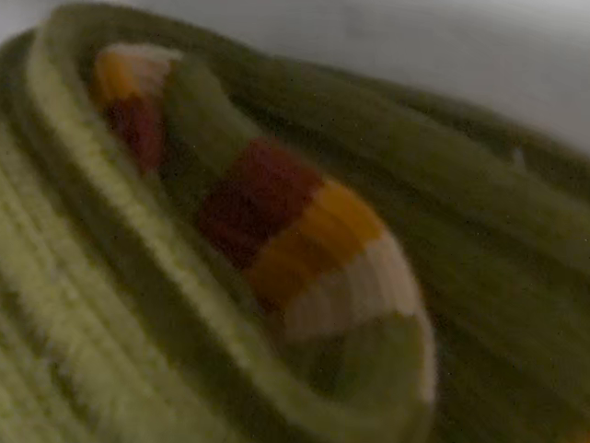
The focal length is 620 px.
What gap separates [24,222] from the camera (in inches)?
2.25

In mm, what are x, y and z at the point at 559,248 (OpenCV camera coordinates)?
(29, 3, 76)

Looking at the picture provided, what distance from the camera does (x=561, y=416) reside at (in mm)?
76

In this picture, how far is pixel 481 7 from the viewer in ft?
0.27

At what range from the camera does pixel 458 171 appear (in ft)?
0.26

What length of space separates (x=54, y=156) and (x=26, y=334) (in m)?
0.02

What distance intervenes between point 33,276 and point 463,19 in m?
0.06

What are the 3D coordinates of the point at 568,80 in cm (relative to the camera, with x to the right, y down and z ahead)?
(3.1, -1.6, 7.9)

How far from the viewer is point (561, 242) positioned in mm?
76

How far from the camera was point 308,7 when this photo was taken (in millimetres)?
92

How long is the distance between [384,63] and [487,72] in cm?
1.3

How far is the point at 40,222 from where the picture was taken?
0.06 meters

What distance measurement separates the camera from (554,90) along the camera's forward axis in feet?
0.26

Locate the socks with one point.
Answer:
[155,339]
